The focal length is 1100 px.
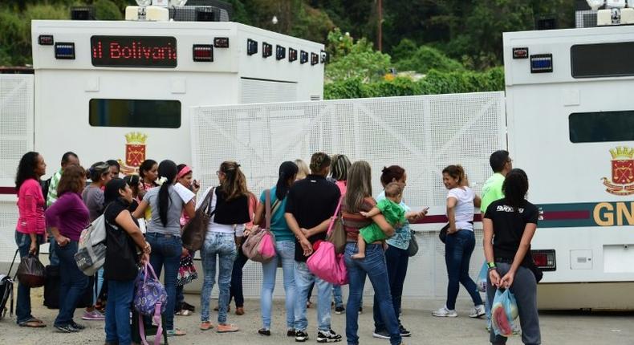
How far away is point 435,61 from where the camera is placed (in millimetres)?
59531

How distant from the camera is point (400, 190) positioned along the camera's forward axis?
8.90 m

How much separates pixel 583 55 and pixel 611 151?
36.7 inches

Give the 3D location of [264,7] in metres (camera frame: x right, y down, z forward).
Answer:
(-3.10, -9.71, 64.81)

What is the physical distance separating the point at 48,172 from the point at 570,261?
5.52 m

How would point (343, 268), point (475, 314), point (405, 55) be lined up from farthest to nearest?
point (405, 55) > point (475, 314) > point (343, 268)

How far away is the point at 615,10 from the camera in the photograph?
34.8ft

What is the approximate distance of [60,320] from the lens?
987cm

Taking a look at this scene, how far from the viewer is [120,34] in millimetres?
11609

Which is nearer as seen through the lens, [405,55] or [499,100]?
[499,100]

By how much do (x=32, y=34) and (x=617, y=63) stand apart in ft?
20.2

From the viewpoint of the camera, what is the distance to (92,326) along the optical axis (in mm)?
10297

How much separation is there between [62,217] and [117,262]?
1.15 metres

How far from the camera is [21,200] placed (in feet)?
33.2

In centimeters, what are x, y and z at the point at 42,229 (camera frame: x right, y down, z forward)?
(-254, 53, 1016)

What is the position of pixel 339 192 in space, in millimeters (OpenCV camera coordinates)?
(188, 174, 9352)

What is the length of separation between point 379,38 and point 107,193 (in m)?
57.3

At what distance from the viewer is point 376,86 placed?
31.1 m

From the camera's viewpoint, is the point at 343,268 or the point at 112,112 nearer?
the point at 343,268

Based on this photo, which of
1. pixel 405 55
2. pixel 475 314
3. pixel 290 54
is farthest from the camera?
pixel 405 55

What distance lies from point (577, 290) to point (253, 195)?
3.19m

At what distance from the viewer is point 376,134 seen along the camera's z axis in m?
11.1
